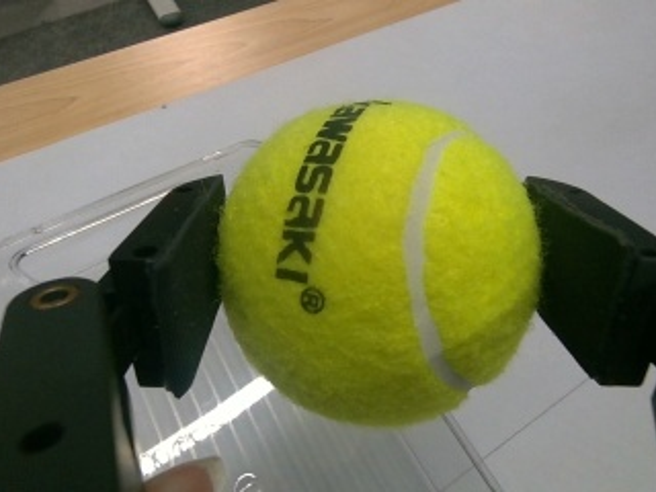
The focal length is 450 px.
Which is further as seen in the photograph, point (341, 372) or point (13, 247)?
point (13, 247)

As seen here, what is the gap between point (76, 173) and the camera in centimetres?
29.3

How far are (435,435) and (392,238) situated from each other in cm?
17.8

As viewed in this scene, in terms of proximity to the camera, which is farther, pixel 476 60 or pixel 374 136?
pixel 476 60

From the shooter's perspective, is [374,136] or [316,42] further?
[316,42]

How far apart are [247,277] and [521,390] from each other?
0.201 m

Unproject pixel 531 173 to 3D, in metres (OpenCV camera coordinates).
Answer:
(0.143, -0.051, 0.305)

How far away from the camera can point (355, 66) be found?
0.351 metres

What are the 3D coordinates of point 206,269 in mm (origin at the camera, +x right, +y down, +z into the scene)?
(-25, 5, 94)

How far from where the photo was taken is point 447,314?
0.253 feet

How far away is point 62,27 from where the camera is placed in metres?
1.405

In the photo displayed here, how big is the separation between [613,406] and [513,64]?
269 millimetres

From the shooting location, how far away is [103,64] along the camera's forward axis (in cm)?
37.3

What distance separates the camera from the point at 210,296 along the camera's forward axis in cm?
9.6

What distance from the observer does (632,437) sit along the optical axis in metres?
0.223

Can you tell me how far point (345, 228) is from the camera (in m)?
0.077
